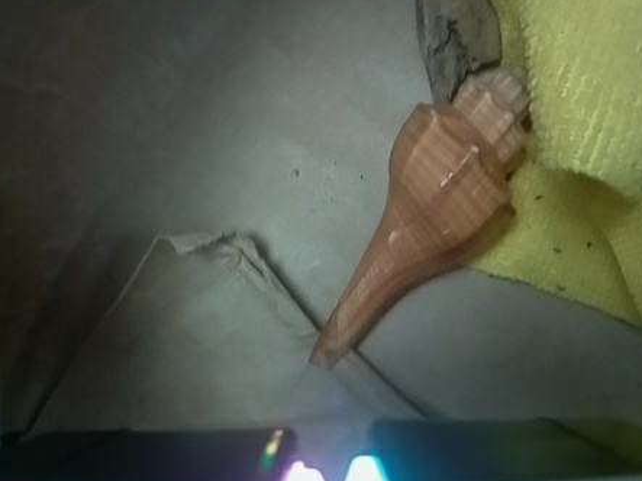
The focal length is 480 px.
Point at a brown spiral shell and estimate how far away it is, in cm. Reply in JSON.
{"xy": [431, 215], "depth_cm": 10.8}
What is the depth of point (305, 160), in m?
0.135
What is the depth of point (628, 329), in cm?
12.3
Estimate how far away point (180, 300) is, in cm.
14.2
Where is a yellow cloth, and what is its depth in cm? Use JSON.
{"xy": [628, 99], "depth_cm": 8.2}
